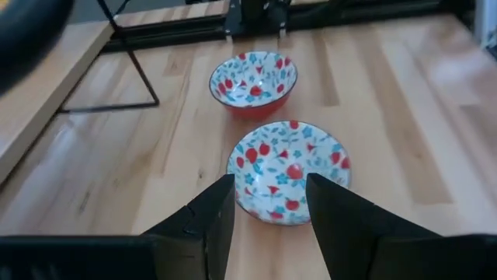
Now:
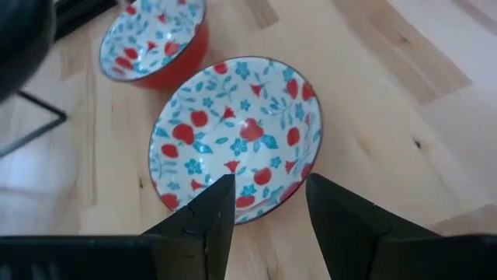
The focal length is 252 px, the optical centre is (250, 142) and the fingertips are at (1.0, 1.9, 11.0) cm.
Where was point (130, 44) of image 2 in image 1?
[230, 77]
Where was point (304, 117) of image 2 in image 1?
[337, 179]
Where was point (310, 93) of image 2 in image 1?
[346, 165]
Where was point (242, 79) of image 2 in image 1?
[304, 137]
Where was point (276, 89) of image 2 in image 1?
[324, 153]
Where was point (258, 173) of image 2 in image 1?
[289, 202]
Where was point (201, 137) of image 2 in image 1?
[260, 161]
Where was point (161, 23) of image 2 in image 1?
[257, 72]
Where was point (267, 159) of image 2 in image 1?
[299, 195]
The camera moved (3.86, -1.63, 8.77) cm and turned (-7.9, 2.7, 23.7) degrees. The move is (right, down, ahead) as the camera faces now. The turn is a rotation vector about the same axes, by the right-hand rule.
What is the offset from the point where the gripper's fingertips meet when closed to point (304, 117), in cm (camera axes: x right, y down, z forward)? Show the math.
In image 1: (337, 179)
Lens distortion: small
Without the rotation = (337, 179) rotated by (7.9, -2.7, -23.7) degrees = (324, 110)
Disparity in x = 324 − 304 = 20 px
Pixels from centre = 324 − 250 = 74 px
Depth = (focal length × move right − pixels from centre × move ahead) ÷ disparity = (252 × 3.86 − 74 × 8.77) ÷ 20 = (972.72 − 648.98) ÷ 20 = 323.74 ÷ 20 = 16.2 cm
Right of the camera = (x − centre x) × depth ÷ focal length = (304 − 250) × 16.2 ÷ 252 = 3.5 cm
Down from the camera = (y − centre y) × depth ÷ focal length = (117 − 142) × 16.2 ÷ 252 = -1.6 cm
From the fingertips = (right, down, depth) − fingertips = (3.5, -1.6, 16.2) − (1.0, 1.9, 11.0) = (2.5, -3.5, 5.2) cm
Between the fingers? no
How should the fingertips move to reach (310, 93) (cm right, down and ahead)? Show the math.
In image 1: (346, 165)
Lens distortion: small
Without the rotation = (346, 165) rotated by (7.9, -2.7, -23.7) degrees = (328, 93)
Disparity in x = 328 − 310 = 18 px
Pixels from centre = 328 − 250 = 78 px
Depth = (focal length × move right − pixels from centre × move ahead) ÷ disparity = (252 × 3.86 − 78 × 8.77) ÷ 18 = (972.72 − 684.06) ÷ 18 = 288.66 ÷ 18 = 16.0 cm
Right of the camera = (x − centre x) × depth ÷ focal length = (310 − 250) × 16.0 ÷ 252 = 3.8 cm
Down from the camera = (y − centre y) × depth ÷ focal length = (93 − 142) × 16.0 ÷ 252 = -3.1 cm
From the fingertips = (right, down, depth) − fingertips = (3.8, -3.1, 16.0) − (1.0, 1.9, 11.0) = (2.8, -5.0, 5.0) cm
Between the fingers? no
